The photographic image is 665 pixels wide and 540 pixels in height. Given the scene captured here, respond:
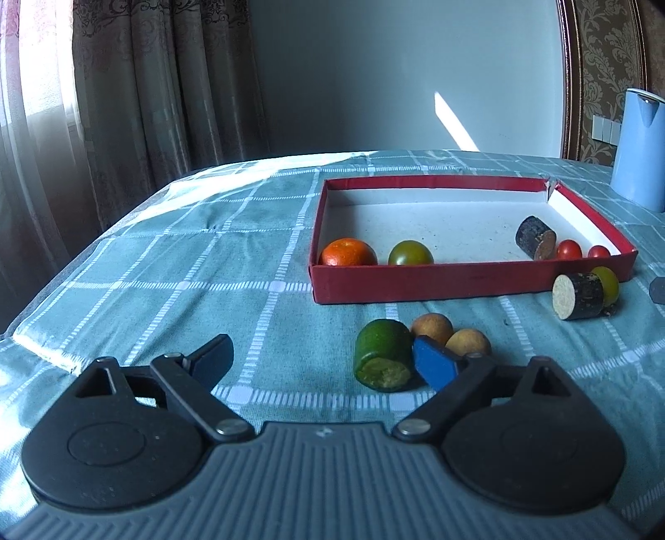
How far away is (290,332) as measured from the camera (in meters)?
0.205

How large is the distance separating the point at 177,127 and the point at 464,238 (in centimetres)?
88.3

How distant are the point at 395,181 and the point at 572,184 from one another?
386 mm

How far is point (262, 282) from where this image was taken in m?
0.255

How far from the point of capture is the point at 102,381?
7.6 centimetres

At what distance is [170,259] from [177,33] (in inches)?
35.27

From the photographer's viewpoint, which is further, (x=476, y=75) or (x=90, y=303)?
(x=476, y=75)

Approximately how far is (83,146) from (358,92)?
96.7cm

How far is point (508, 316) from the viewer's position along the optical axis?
19.2 centimetres

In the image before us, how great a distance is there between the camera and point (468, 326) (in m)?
0.192

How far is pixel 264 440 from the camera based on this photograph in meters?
0.057

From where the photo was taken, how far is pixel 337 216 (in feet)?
1.137

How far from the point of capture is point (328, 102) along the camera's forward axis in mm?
1127

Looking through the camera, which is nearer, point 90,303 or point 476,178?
point 90,303

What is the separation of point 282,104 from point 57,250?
1.025m

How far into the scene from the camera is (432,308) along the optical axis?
0.692ft

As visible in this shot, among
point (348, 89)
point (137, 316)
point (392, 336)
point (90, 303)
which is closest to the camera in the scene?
point (392, 336)

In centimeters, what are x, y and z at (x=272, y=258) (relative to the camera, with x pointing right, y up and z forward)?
(-4.7, 0.4, 28.8)

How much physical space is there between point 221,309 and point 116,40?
0.877 meters

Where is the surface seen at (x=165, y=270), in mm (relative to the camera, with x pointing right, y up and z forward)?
(-159, -7, 285)

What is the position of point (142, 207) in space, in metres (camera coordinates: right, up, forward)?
(-0.327, 0.101, 0.488)

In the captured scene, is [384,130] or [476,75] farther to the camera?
[384,130]

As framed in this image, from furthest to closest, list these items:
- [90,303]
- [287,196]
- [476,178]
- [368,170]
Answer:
[368,170], [287,196], [476,178], [90,303]
